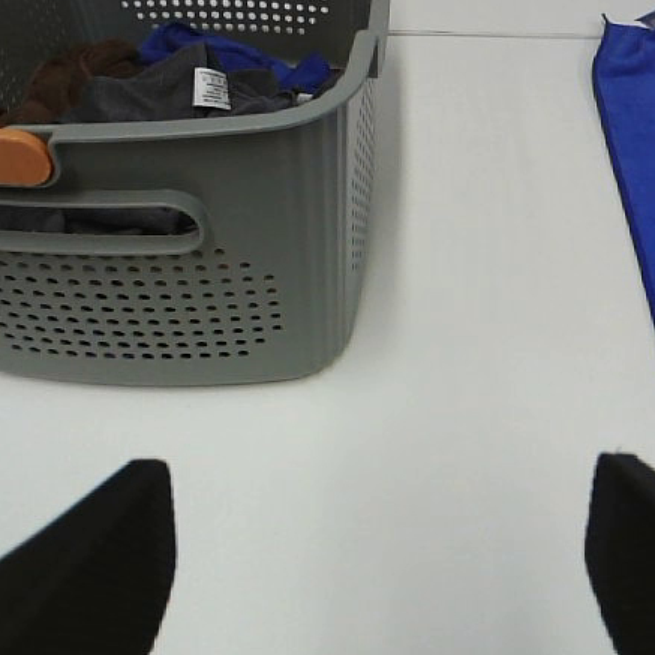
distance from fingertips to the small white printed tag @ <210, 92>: 44.8cm.
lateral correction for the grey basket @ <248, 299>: Left.
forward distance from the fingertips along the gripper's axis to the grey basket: 25.0cm.
